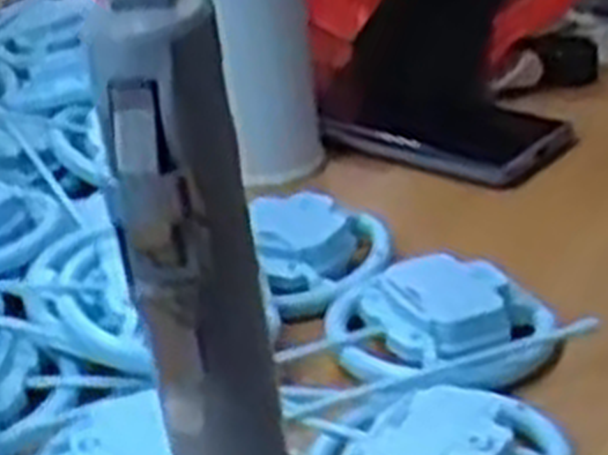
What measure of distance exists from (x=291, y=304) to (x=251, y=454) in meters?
0.337

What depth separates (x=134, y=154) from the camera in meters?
0.311

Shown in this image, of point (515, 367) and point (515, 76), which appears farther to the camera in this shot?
point (515, 76)

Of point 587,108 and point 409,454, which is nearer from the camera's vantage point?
point 409,454

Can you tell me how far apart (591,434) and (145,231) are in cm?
38.6

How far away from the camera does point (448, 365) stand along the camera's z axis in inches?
24.92

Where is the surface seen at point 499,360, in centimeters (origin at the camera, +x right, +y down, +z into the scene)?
(8.8, 6.0, 63.4)

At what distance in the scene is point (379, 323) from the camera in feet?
2.179

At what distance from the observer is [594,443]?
0.655 m

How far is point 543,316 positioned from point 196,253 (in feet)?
1.218

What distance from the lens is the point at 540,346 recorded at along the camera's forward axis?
2.083ft

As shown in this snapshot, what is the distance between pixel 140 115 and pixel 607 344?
39.4 centimetres

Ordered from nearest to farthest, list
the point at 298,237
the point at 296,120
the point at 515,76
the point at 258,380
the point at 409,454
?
the point at 258,380, the point at 409,454, the point at 298,237, the point at 296,120, the point at 515,76

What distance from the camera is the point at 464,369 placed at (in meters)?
0.630

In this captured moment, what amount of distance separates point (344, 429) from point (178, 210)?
0.298 metres

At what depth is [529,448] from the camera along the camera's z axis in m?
0.565

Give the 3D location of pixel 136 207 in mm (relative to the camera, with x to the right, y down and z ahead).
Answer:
(-38, -5, 318)

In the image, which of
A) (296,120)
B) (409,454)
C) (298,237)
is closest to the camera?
(409,454)

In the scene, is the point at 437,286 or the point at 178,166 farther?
the point at 437,286

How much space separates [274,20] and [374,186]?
12.7 centimetres

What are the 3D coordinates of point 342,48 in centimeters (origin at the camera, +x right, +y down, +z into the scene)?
(2.8, -12.9, 100.8)

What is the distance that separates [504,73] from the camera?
0.978m

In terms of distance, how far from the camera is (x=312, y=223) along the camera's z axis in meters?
0.744
